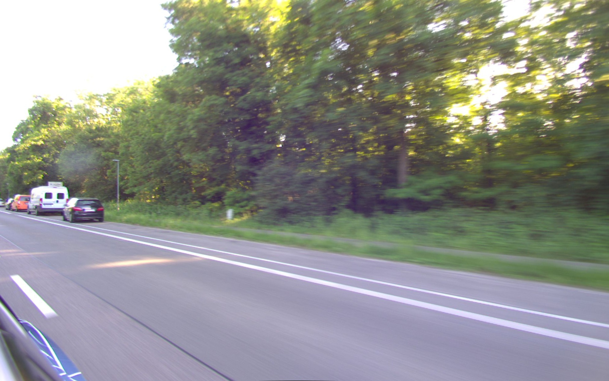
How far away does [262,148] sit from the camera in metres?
19.0

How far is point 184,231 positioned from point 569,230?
589 inches

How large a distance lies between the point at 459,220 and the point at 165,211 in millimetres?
22342

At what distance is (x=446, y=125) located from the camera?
50.2 feet

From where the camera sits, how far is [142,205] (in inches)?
1172

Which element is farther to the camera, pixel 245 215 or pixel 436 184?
pixel 245 215

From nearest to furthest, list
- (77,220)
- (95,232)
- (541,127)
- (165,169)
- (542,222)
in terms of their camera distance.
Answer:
(542,222) → (541,127) → (95,232) → (77,220) → (165,169)

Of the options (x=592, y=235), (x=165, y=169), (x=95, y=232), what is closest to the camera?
(x=592, y=235)

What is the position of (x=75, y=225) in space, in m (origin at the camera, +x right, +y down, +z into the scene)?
(-13.01, 2.05, 18.34)

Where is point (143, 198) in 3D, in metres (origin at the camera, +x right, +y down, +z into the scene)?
(-16.05, 0.90, 32.54)

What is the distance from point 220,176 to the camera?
21.8 metres

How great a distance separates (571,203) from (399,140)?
7426 millimetres

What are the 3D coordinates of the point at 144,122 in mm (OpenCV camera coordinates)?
(-12708, -5308, 25893)

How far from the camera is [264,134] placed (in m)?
20.7

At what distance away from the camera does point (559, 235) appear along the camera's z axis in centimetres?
978

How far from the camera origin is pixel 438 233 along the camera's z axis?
1151cm

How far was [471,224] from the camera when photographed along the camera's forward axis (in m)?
11.3

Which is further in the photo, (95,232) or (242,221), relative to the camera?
(242,221)

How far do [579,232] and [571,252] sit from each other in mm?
1216

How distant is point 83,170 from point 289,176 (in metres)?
31.8

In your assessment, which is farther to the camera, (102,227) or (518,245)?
(102,227)

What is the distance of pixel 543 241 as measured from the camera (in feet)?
33.0

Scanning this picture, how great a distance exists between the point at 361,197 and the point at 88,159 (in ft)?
110
